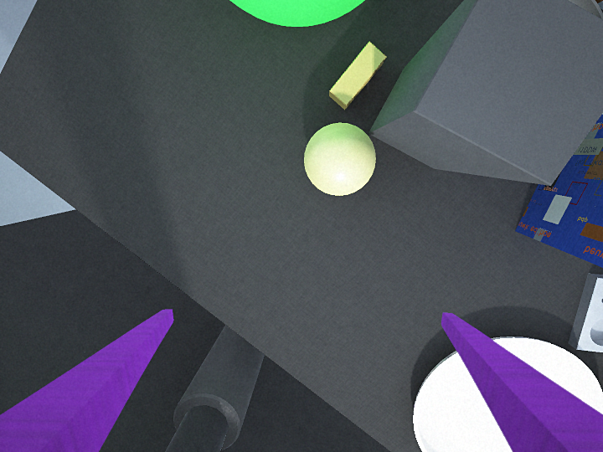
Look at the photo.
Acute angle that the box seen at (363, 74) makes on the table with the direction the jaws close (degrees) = 50
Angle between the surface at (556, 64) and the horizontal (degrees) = 0
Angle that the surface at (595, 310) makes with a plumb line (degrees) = 90
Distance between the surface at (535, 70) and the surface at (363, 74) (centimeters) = 17
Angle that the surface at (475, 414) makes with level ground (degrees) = 0
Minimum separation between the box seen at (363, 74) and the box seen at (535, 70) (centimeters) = 2
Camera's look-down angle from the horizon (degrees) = 77
